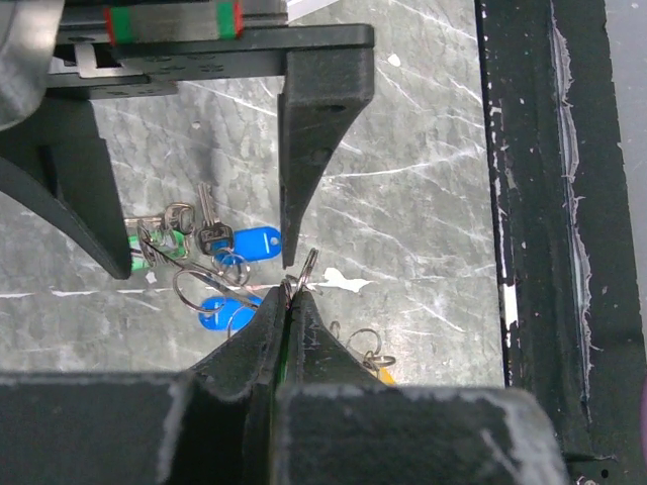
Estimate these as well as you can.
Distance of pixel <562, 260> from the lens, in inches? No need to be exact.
14 inches
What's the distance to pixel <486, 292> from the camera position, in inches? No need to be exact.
13 inches
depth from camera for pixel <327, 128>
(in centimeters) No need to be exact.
13 centimeters
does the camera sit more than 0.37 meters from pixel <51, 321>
no
